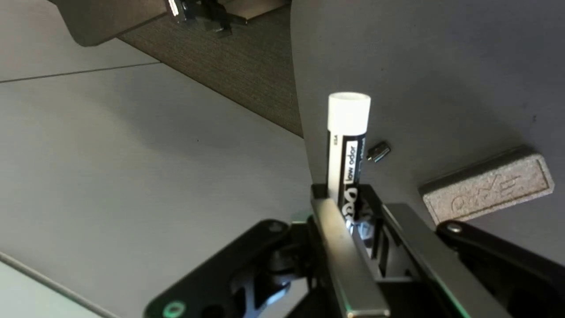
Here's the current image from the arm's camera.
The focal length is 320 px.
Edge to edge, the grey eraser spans 0.056 m.
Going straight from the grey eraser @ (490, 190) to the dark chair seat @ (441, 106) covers 0.109 m.
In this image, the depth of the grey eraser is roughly 0.362 m.
